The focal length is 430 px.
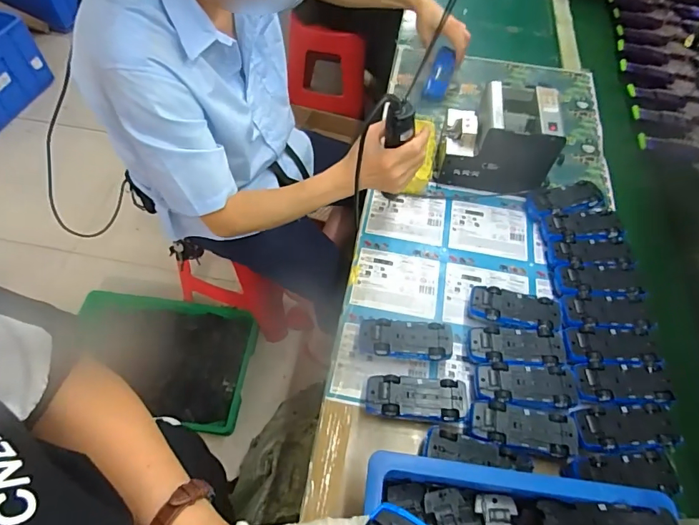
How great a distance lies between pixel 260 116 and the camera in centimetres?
87.8

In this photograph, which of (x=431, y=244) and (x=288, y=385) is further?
(x=288, y=385)

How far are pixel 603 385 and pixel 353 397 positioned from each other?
1.092ft

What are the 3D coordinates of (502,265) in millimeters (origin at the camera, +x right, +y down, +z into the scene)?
(252, 5, 711)

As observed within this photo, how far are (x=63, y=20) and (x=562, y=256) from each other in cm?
245.8

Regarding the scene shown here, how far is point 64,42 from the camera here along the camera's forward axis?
211.0 cm

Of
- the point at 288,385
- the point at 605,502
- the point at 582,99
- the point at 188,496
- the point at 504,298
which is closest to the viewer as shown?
the point at 188,496

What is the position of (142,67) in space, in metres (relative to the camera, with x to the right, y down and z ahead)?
(-0.271, -0.255, 0.564)

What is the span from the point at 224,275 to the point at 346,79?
86.6 cm

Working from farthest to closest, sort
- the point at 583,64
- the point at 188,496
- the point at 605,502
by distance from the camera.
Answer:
the point at 583,64 > the point at 605,502 > the point at 188,496

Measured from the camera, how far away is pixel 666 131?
89.4 cm

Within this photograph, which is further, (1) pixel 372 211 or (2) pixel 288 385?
(2) pixel 288 385

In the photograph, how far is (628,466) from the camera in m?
0.518

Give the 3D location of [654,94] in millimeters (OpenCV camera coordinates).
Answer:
(659, -362, 932)

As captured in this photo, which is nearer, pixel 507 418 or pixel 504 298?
pixel 507 418

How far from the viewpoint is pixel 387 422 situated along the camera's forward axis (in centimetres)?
58.7

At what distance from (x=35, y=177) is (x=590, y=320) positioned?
2096 mm

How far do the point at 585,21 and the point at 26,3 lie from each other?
2.379m

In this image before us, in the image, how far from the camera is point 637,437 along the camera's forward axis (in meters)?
0.537

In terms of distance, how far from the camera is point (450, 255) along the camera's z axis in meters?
0.721

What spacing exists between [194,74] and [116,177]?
57.33 inches

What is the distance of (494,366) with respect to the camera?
583mm

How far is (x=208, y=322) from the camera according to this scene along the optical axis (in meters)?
1.336
